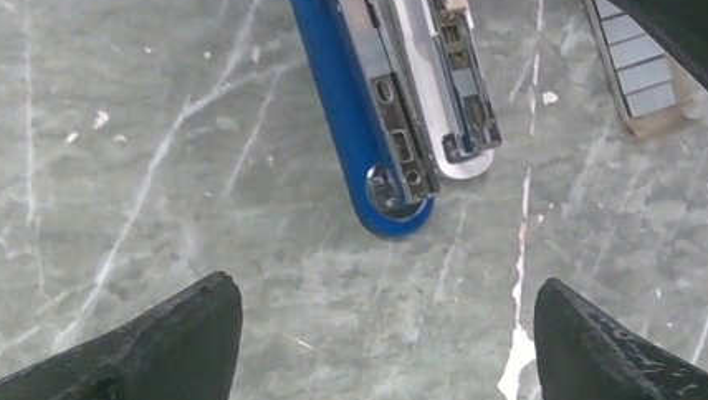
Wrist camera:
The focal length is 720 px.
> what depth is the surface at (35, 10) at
284 mm
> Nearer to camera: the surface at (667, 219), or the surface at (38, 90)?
The surface at (38, 90)
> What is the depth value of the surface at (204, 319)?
125 mm
